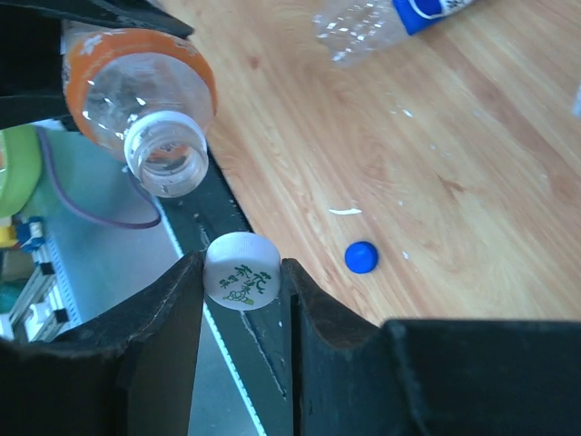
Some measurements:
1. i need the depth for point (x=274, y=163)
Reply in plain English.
Relative to the camera, point (x=274, y=163) sits at a depth of 43.9 cm.
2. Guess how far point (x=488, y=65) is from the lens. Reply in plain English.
The z-distance from the camera to point (x=488, y=65) is 31.5 cm.
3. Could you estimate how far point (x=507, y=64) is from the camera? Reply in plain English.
The image puts point (x=507, y=64) at a depth of 30.8 cm.
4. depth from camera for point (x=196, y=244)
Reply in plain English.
The range from the camera to point (x=196, y=244) is 51.3 cm.
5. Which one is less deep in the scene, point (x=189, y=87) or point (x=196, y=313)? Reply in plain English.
When point (x=189, y=87) and point (x=196, y=313) are compared by distance to the camera, the closer is point (x=196, y=313).
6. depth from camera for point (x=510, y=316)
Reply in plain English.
Point (x=510, y=316) appears at a camera distance of 31.2 cm.
